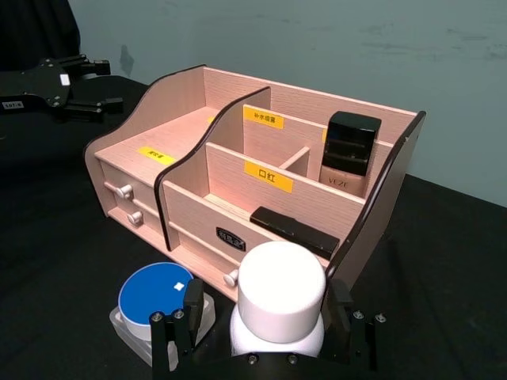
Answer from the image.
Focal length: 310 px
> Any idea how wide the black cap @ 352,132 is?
Around 3.6 cm.
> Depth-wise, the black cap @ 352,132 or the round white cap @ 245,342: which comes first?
The round white cap.
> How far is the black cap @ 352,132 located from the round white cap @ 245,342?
Around 16.7 cm.
